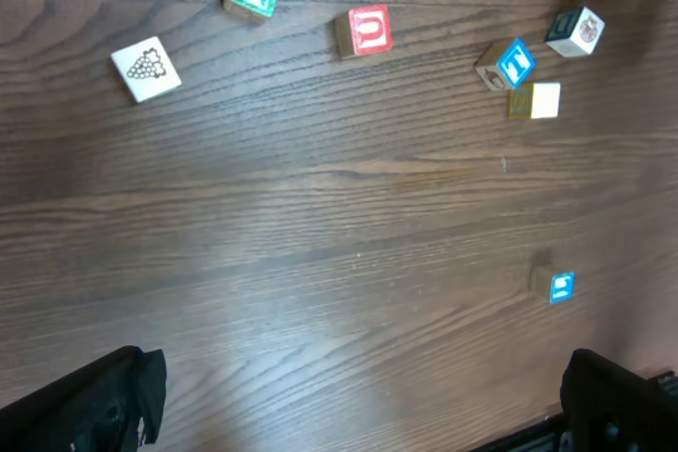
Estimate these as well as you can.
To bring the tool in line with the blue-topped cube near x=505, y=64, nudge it right.
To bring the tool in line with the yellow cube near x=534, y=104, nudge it right.
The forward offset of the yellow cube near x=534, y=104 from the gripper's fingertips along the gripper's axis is 29.8 centimetres.
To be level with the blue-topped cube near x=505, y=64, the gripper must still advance 29.2 centimetres.
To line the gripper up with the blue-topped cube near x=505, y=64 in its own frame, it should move 13.3 centimetres right and 4.5 centimetres up.
